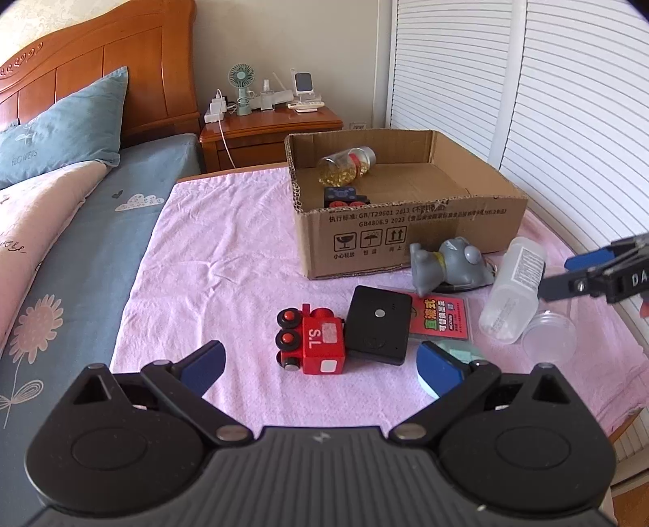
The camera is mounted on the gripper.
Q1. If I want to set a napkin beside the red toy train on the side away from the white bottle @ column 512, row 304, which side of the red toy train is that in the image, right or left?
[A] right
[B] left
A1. [B]

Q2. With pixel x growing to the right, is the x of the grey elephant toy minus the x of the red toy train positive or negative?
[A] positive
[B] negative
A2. [A]

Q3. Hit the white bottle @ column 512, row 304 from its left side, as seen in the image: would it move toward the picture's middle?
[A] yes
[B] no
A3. [B]

